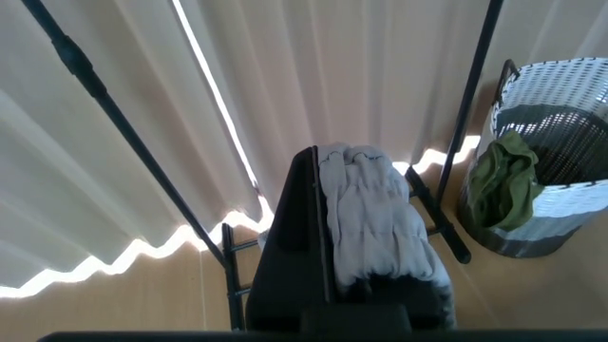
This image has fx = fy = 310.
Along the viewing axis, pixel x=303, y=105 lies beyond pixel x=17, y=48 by 294 millimeters.
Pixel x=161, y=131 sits 843 millimeters from the camera.
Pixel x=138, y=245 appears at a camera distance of 1178 millimeters.
